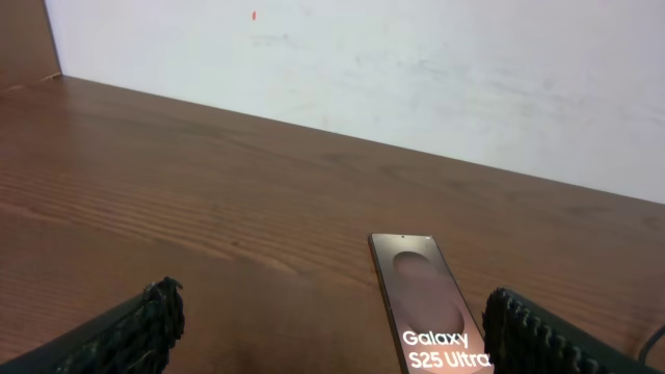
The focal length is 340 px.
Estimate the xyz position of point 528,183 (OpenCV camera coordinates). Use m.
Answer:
(0.338, -0.008, 0.587)

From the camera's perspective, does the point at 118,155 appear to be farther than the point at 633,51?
No

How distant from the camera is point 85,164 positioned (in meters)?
0.40

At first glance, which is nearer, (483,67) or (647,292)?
(647,292)

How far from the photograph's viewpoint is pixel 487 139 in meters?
0.59

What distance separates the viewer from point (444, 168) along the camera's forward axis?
0.57 meters

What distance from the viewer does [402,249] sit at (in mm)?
356

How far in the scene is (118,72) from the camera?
60.3cm

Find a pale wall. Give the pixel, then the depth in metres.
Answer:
[417,72], 0.548 metres

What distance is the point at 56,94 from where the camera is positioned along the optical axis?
549mm

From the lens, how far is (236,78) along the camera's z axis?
23.04 inches

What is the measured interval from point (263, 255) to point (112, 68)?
1.670ft

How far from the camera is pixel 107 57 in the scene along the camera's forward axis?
591 millimetres

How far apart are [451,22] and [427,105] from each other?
0.13m

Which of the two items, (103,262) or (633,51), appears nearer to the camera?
(103,262)

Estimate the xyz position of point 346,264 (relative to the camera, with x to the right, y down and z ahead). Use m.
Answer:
(0.011, 0.077, 0.341)

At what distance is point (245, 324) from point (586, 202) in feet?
1.92

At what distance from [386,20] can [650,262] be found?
0.50m
